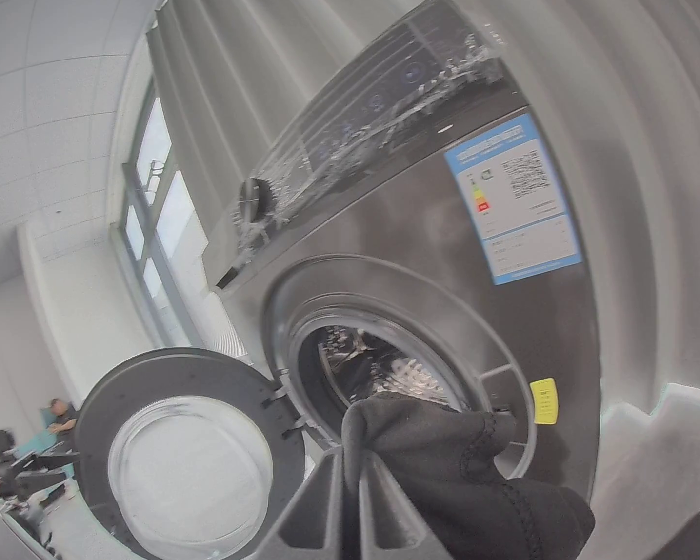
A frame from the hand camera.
What's the depth to point (201,195)?
[A] 1854 millimetres
[B] 1087 millimetres
[C] 5391 millimetres
[D] 3161 millimetres
Answer: [B] 1087 millimetres
the depth at point (537,233)?
[A] 328 millimetres
[B] 157 millimetres
Answer: [B] 157 millimetres
i need the depth for point (429,141)
[A] 181 millimetres
[B] 384 millimetres
[C] 1722 millimetres
[D] 813 millimetres
Answer: [A] 181 millimetres
Estimate how far point (414,341) lies from point (121,233) in the physical scene.
[A] 7706 millimetres
[B] 4375 millimetres
Answer: [B] 4375 millimetres
In terms of depth, which comes first from the camera: point (414,341) or point (121,233)?
[A] point (121,233)
[B] point (414,341)
Answer: [B] point (414,341)
Can you measure point (429,141) to point (505,267)?
[A] 51 millimetres
[B] 112 millimetres
Answer: [B] 112 millimetres
How far from point (537,233) is point (117,294)?
[A] 8407 millimetres
[B] 4353 millimetres
Answer: [B] 4353 millimetres
Camera distance of point (117,294)?
[A] 1384 millimetres
[B] 2818 millimetres
Answer: [B] 2818 millimetres
